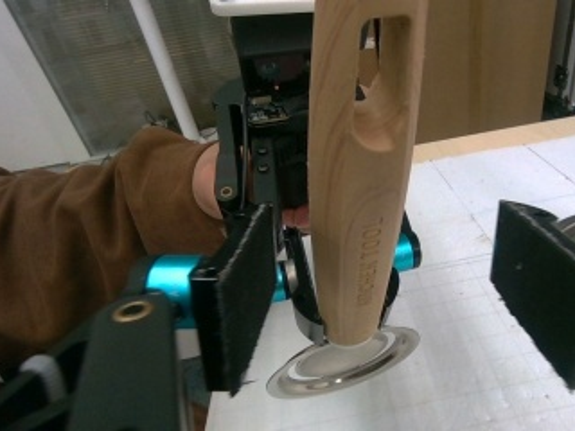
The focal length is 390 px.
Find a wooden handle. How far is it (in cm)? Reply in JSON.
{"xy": [362, 131], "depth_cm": 8.3}
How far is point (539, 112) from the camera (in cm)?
192.3
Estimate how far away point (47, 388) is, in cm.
6.6
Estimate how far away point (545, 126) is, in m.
0.594
